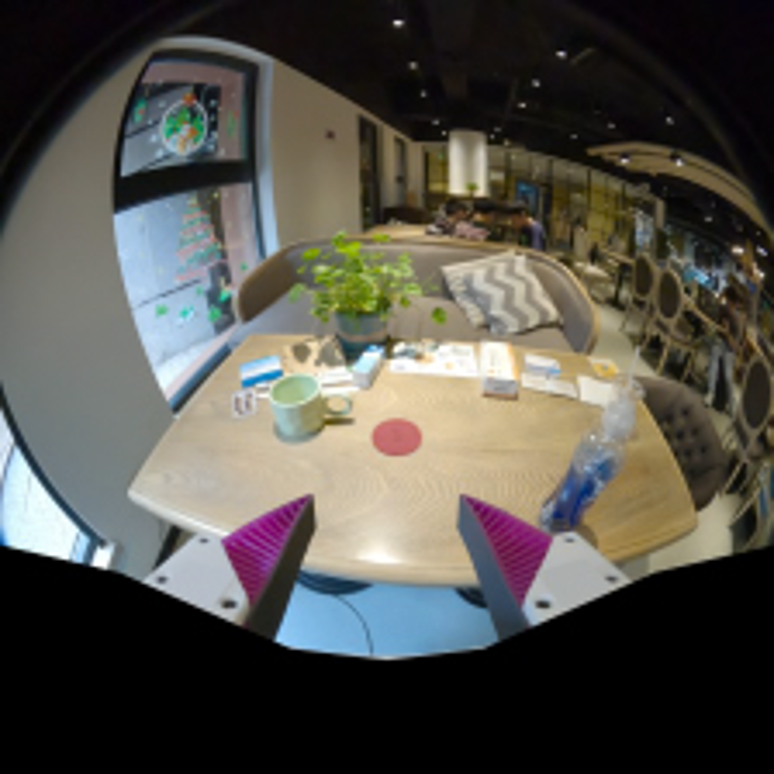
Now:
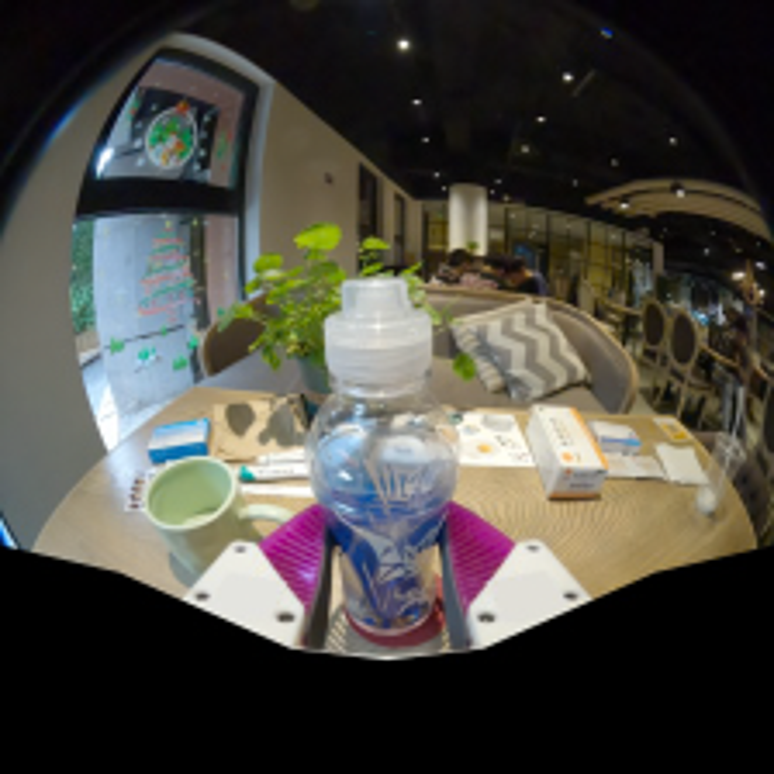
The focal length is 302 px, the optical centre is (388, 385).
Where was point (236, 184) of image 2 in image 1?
[248, 155]
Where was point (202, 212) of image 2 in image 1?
[220, 185]
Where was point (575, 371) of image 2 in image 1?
[547, 314]
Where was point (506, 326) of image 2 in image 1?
[489, 274]
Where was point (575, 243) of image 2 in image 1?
[576, 188]
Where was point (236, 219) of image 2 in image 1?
[250, 185]
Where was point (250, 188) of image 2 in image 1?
[260, 156]
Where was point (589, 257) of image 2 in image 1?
[589, 204]
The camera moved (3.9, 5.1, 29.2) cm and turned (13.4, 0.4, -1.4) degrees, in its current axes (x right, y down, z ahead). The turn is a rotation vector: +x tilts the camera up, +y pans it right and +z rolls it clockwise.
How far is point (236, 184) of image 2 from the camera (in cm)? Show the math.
Match in image 1: (248, 155)
Lens distortion: too large to triangulate
Depth ≈ 129.0 cm
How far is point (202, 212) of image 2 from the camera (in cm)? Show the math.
Match in image 1: (220, 185)
Lens distortion: too large to triangulate
Depth ≈ 111.2 cm
